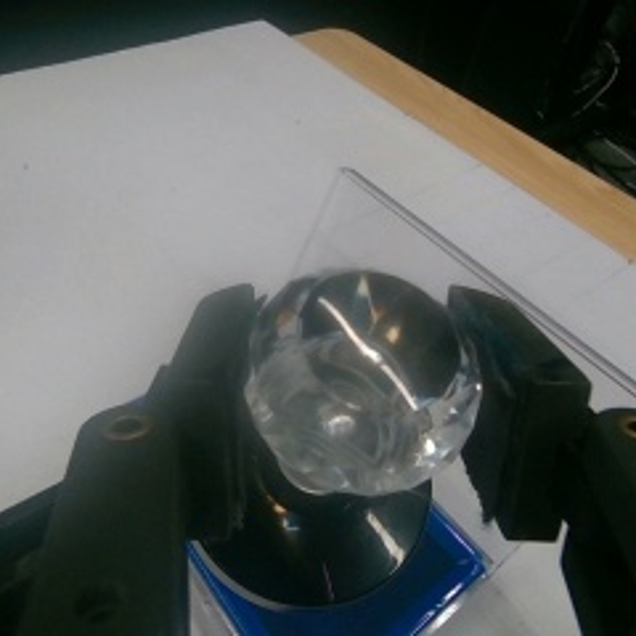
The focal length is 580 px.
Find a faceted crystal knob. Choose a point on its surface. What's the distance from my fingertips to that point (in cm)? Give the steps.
Where the fingertips would meet: at (349, 351), depth ≈ 11.2 cm
Faceted crystal knob: at (364, 374), depth ≈ 8.7 cm
Ahead = object depth − fingertip depth = 8.7 − 11.2 = -2.5 cm
Right of the fingertips ≈ 0.0 cm
Down from the fingertips ≈ 0.2 cm
Distance = √(ahead² + right² + down²) = √((-2.5)² + 0.0² + 0.2²) = 2.5 cm
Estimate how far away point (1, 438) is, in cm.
23.6
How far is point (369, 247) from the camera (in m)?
0.224
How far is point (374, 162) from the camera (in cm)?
39.8
